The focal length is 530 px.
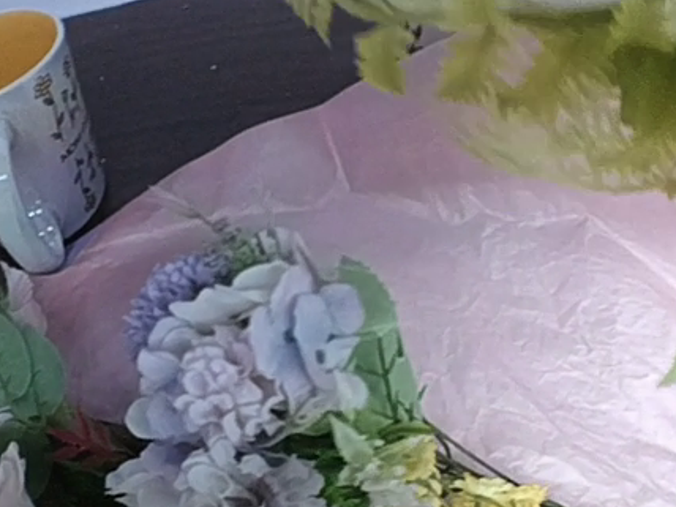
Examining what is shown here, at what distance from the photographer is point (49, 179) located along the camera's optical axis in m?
0.249

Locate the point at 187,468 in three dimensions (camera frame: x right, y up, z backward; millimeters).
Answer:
(-44, -62, -142)

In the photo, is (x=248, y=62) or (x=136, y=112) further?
(x=248, y=62)

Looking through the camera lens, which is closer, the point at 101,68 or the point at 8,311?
the point at 8,311

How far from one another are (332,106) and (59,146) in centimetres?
15.8

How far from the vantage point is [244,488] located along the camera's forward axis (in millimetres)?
139

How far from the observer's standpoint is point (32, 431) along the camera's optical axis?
183 mm

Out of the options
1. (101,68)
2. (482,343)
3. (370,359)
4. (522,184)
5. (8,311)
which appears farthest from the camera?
(101,68)

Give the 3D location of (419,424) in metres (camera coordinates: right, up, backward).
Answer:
(0.028, -0.058, -0.173)

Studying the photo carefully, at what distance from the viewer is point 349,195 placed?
329mm

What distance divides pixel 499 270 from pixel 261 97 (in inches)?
8.36

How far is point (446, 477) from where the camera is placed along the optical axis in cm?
17.6

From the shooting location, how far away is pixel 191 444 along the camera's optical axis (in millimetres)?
152

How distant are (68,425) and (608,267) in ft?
1.020

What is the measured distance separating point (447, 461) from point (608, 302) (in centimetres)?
17.9

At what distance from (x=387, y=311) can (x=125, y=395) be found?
146mm

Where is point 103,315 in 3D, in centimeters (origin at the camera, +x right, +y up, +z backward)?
(-12.5, -3.1, -26.2)

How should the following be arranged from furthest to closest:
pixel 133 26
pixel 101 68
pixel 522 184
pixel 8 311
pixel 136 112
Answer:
pixel 133 26
pixel 101 68
pixel 136 112
pixel 522 184
pixel 8 311

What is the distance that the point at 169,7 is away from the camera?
1.482 feet

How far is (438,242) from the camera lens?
0.317 m

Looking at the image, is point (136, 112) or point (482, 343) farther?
point (136, 112)

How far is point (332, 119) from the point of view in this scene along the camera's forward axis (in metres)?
0.315

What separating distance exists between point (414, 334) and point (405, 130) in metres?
0.116
